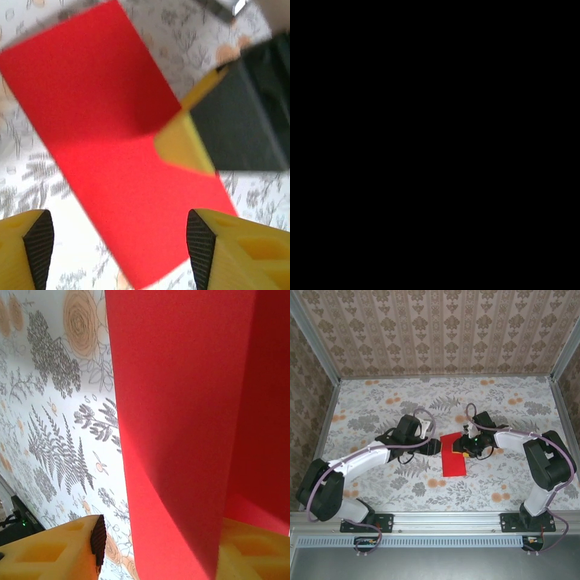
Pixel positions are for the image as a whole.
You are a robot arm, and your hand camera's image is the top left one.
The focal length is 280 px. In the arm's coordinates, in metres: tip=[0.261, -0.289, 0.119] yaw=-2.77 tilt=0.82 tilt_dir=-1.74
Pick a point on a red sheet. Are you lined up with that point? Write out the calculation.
Red sheet: pixel (98, 114)
Where the gripper would land if lowered straight down: (43, 204)
Gap right in the image ≈ 0.034 m
Gap up in the image ≈ 0.063 m
Image right, in the arm's axes = (cos(yaw), sin(yaw)) = (cos(-2.77), sin(-2.77)) = (-0.932, -0.363)
Image up, in the arm's axes = (-sin(yaw), cos(yaw)) = (0.363, -0.932)
Move = gap right × image right + gap up × image up = 0.034 × (-0.932, -0.363) + 0.063 × (0.363, -0.932) = (-0.009, -0.071) m
Target = tip + move = (0.261, -0.289) + (-0.009, -0.071) = (0.252, -0.360) m
Distance to move = √((-0.009)² + (-0.071)²) = 0.072 m
Lined up (within 0.02 m)? 0.072 ≥ 0.02, so no
